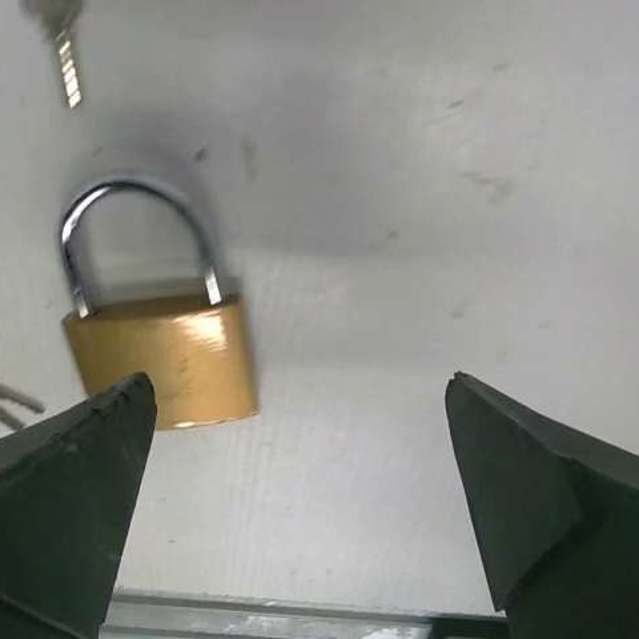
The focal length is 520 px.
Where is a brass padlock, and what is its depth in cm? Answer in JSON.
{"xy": [188, 340], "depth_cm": 19.1}
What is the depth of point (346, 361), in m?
0.214
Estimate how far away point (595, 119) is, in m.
0.172
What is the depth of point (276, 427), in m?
0.229
